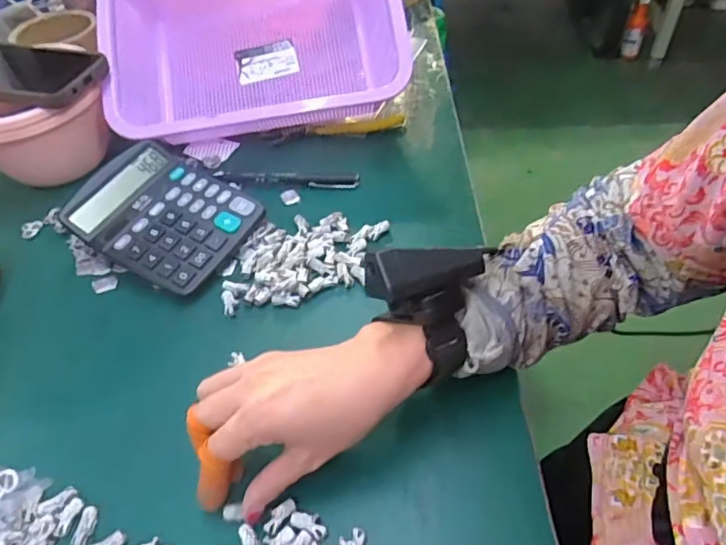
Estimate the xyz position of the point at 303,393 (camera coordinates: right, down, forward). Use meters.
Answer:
(-0.033, 0.068, 0.311)

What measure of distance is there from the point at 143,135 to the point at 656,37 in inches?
93.02

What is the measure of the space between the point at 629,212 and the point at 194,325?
1.086 feet

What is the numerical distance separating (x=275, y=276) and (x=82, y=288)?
175mm

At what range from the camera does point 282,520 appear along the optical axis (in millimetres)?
331

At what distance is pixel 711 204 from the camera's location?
0.289m

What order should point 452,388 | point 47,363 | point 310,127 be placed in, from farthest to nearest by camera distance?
point 310,127 > point 47,363 > point 452,388

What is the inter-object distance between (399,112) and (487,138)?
52.72 inches

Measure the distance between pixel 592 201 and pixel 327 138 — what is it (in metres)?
0.312

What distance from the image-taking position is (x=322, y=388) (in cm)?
31.3

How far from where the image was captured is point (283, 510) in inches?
13.17

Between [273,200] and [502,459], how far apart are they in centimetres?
32.3

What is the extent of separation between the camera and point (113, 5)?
579 mm

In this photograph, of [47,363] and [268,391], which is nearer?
[268,391]

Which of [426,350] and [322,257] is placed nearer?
[426,350]

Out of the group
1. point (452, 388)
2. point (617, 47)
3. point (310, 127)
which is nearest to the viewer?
point (452, 388)

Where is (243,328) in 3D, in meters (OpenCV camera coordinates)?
(-0.096, 0.045, 0.446)

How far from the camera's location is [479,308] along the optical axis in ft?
1.133

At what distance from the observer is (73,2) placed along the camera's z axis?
68.8 centimetres

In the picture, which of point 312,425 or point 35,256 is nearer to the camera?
point 312,425

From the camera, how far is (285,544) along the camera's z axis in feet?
1.053

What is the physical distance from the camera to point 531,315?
363 mm

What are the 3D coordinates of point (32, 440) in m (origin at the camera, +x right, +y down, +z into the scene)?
(-0.232, 0.117, 0.388)
